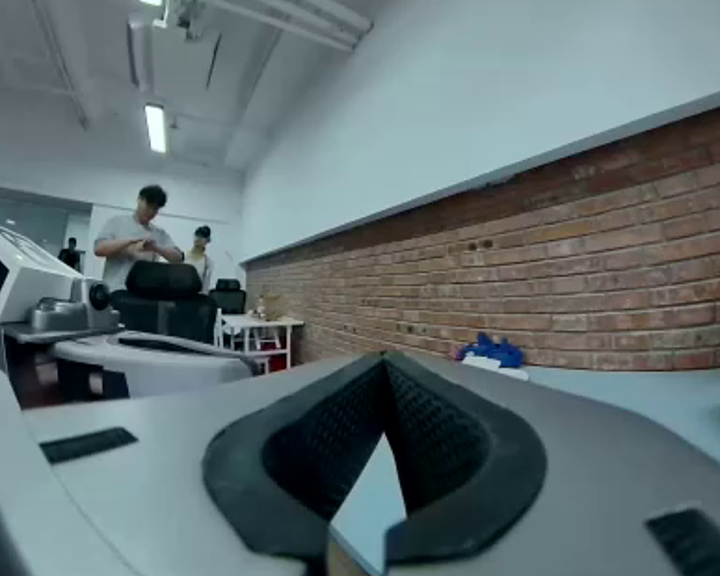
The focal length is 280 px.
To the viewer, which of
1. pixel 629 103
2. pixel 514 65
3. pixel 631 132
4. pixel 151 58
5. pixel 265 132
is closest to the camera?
pixel 629 103

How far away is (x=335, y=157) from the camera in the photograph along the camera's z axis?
1.73 m

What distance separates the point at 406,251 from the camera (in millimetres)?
1385

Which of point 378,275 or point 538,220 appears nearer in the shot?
point 538,220

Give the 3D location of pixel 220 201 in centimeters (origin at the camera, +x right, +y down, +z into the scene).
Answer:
(-226.8, -129.0, 415.9)

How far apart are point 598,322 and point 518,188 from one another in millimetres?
525

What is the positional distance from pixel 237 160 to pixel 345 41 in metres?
3.17

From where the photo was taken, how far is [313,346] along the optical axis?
2304mm

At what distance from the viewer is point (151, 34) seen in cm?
132.7

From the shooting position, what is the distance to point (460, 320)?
1.13m

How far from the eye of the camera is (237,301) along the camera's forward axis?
3.39 meters

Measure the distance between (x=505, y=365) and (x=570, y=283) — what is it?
333 millimetres

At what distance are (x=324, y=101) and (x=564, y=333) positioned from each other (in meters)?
2.23

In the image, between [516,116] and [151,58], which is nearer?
[516,116]

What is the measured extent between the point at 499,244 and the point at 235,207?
4.34m

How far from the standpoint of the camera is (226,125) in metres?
3.14

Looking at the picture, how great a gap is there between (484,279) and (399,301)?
511 mm

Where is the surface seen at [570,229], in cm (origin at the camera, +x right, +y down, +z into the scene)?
(66.1, -15.3, 73.6)

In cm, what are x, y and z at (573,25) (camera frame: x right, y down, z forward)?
(66.5, -77.1, 47.1)

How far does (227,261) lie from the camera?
4205mm

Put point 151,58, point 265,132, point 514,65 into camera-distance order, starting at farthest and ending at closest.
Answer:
point 265,132
point 151,58
point 514,65

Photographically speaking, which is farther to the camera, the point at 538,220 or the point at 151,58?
the point at 151,58

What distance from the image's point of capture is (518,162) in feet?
2.44
